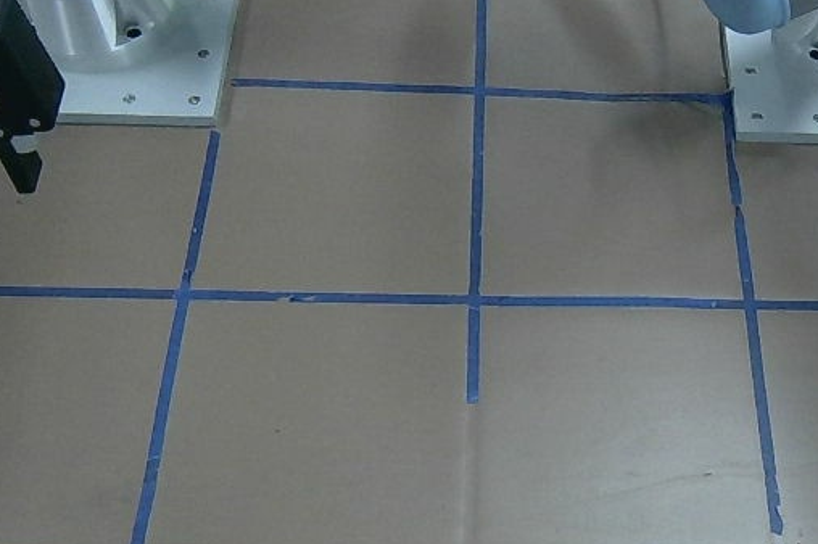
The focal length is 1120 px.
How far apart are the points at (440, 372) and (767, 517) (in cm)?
29.2
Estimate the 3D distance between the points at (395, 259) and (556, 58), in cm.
28.9
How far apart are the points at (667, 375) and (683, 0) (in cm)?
45.2
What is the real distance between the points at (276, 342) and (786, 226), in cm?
46.9
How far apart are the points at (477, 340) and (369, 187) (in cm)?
19.7
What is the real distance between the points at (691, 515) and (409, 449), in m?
0.230
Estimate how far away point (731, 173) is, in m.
1.055
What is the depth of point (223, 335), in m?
0.942
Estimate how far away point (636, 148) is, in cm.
106.3
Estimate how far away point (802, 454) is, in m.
0.912
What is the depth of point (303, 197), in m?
1.024
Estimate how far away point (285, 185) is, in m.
1.027
